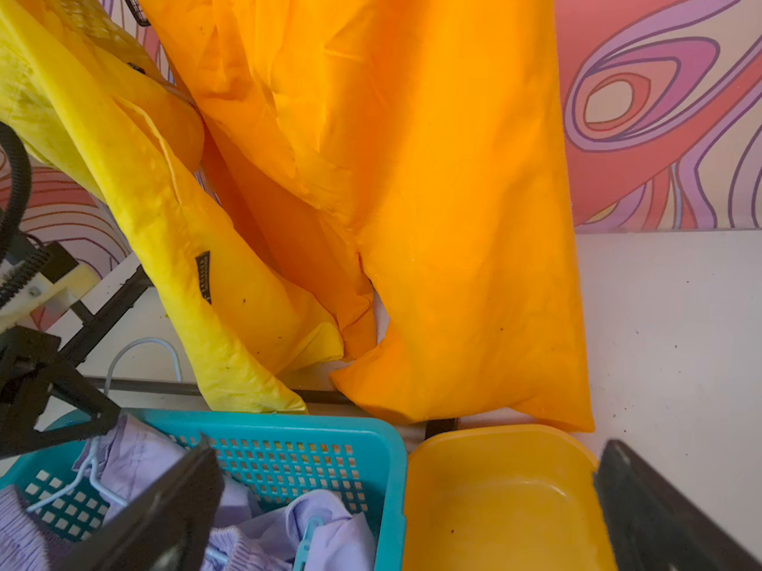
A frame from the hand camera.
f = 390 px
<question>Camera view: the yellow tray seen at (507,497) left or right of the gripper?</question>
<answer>right</answer>
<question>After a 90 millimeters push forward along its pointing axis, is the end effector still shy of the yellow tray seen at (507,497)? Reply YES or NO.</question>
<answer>YES</answer>
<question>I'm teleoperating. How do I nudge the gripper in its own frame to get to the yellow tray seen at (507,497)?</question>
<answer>right by 84 millimeters, down by 260 millimeters, forward by 155 millimeters</answer>
